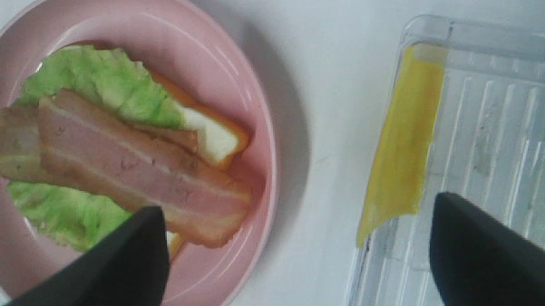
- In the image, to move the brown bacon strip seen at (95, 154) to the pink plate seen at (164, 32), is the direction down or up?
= up
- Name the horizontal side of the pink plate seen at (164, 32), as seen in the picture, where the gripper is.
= right
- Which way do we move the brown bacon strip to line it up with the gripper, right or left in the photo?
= right
